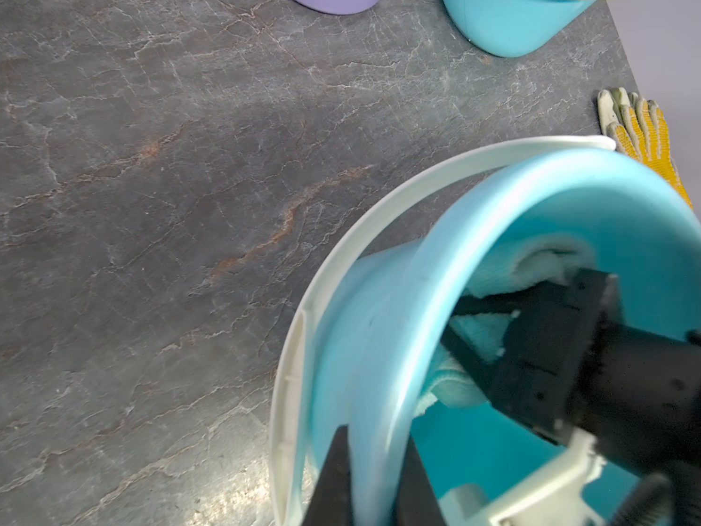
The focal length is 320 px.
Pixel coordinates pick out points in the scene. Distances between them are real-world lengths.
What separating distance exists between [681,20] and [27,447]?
0.849 meters

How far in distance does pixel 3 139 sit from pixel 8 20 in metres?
0.084

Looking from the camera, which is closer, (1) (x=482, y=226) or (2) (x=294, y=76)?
(1) (x=482, y=226)

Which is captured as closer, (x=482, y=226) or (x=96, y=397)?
(x=482, y=226)

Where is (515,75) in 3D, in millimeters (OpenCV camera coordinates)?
(211, -224, 396)

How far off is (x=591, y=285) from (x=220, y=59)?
12.34 inches

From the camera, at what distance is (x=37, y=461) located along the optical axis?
20.5 centimetres

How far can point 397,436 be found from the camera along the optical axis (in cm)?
6.6

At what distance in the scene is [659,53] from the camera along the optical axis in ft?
1.541

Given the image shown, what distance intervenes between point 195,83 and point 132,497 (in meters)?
0.291

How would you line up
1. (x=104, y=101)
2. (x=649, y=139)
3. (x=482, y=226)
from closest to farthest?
(x=482, y=226) → (x=104, y=101) → (x=649, y=139)

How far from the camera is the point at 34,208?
22.4 centimetres

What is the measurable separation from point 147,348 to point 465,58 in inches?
16.75

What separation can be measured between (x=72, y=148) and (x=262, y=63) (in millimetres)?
161

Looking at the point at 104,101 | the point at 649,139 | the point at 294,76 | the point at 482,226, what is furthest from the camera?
the point at 649,139

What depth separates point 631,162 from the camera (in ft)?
0.356

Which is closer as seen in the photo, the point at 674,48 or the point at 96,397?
the point at 96,397

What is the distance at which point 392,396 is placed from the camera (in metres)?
0.067

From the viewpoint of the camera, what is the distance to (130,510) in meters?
0.215

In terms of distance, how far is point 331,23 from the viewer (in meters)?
0.321

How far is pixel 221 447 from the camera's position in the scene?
0.774ft

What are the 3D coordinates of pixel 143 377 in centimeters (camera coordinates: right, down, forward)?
(-14.4, 7.5, 22.8)

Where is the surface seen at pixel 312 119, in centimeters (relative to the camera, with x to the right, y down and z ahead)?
(-3.5, -12.5, 29.8)
